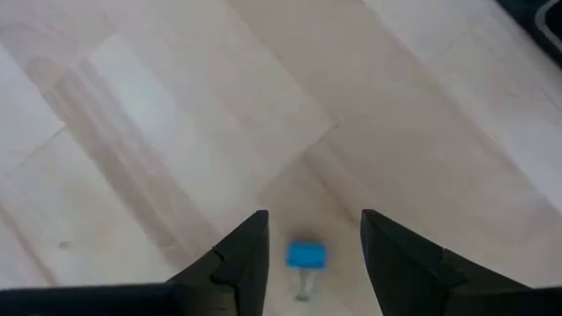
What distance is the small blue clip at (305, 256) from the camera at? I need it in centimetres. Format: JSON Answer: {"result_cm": 12.1}
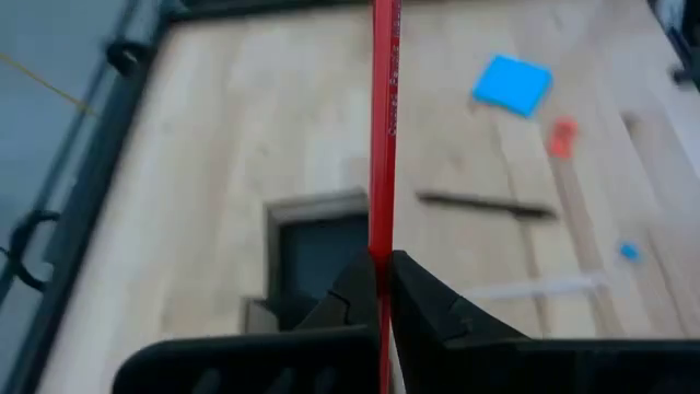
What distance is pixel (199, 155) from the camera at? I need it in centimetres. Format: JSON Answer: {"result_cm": 45.6}
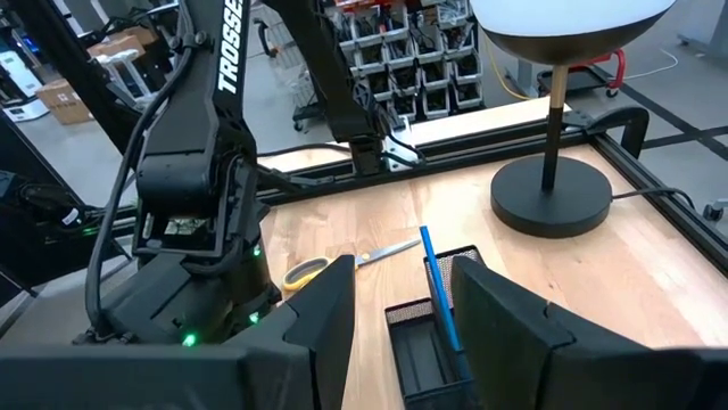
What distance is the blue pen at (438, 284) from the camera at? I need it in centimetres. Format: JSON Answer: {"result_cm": 34.6}
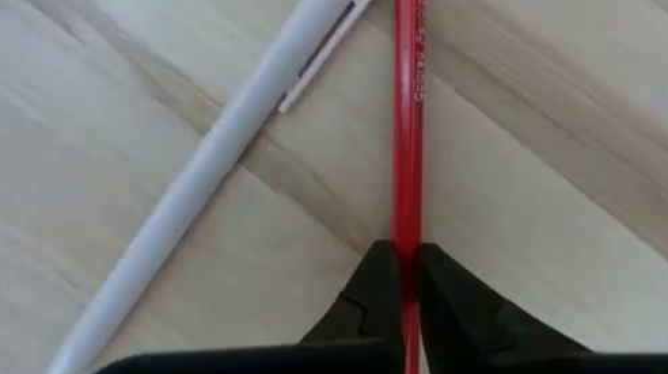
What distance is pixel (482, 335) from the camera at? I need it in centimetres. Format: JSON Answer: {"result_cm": 6.1}
